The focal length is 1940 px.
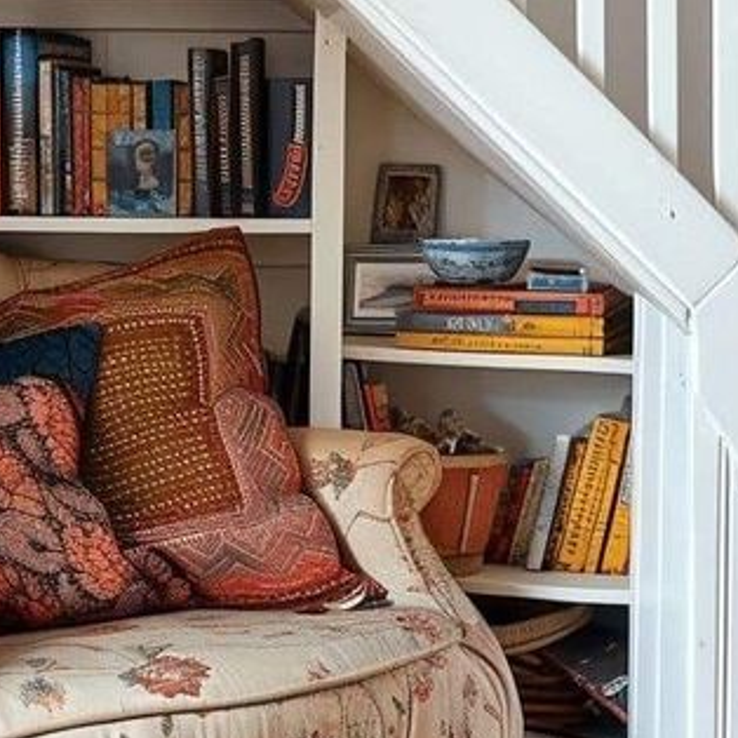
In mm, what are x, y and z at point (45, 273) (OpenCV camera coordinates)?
(-468, -138, 2786)

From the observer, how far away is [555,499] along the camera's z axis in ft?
9.18

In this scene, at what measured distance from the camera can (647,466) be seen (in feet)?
8.29

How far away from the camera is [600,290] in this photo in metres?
2.70

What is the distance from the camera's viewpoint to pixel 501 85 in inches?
90.6

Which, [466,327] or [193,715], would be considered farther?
[466,327]

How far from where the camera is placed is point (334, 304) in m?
2.74

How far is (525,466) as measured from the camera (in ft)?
9.43

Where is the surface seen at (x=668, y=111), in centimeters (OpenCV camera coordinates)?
(36, -31, 235)

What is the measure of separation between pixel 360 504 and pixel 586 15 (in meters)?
0.68

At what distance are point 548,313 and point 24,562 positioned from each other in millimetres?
848

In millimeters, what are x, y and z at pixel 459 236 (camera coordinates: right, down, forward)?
(140, -207, 3027)

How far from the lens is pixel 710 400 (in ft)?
7.72

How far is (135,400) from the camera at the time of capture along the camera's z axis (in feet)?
8.15

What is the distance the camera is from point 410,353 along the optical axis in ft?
8.96

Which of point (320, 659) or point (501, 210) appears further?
point (501, 210)

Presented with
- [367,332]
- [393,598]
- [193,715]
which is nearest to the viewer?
[193,715]

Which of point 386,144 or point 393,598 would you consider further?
point 386,144

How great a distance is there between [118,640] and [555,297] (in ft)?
2.85

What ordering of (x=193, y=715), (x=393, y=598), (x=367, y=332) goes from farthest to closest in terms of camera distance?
(x=367, y=332) > (x=393, y=598) > (x=193, y=715)

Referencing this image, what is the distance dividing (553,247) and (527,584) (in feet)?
1.91

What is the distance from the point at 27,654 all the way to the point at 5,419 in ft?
1.23

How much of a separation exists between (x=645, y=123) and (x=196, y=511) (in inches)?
35.0
